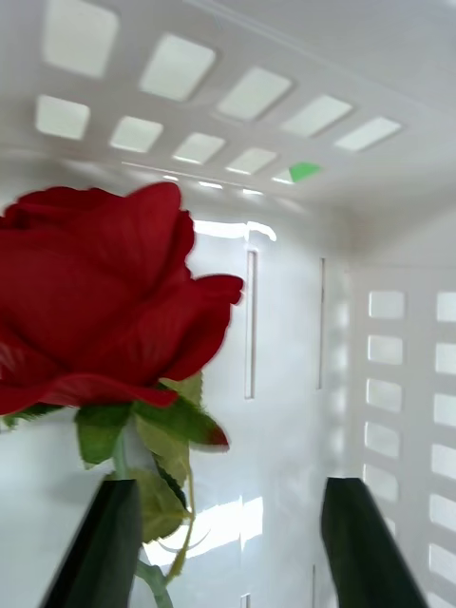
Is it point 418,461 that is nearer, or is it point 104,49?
point 104,49

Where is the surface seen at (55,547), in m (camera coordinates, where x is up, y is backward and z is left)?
(-0.097, -0.148, 0.067)

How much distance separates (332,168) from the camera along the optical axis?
161 millimetres

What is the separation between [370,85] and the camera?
107 mm

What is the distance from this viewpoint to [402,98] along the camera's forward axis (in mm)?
113

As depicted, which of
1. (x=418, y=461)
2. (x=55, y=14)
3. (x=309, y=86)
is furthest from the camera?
(x=418, y=461)

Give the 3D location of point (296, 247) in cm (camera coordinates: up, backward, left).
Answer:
(3.1, -20.3, -4.0)

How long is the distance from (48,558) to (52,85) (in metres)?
0.170

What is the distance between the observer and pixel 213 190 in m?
0.177

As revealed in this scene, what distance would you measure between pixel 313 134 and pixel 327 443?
0.541 feet

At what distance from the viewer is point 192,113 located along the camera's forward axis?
12.1cm

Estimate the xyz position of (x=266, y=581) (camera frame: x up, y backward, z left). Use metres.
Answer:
(-0.146, -0.194, -0.023)

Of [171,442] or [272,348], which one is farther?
[272,348]

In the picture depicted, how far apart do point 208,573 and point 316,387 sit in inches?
4.27

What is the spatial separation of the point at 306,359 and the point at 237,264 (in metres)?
0.068

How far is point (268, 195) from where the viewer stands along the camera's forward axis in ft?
0.626

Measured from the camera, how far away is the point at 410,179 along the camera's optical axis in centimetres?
17.2

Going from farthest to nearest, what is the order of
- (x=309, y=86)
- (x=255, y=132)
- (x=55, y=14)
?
1. (x=255, y=132)
2. (x=309, y=86)
3. (x=55, y=14)

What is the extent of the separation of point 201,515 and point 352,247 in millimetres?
166

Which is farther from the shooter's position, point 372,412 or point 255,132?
point 372,412

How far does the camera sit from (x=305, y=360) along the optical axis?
20.8cm

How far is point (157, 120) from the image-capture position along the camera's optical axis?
0.410ft

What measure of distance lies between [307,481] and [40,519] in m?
0.135
